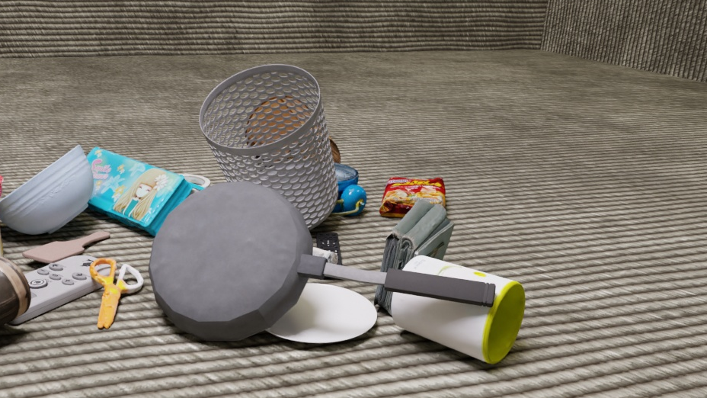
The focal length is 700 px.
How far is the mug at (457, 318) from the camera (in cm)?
69.7
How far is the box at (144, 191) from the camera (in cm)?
105.4
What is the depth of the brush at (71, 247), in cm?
90.8
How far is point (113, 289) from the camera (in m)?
0.770
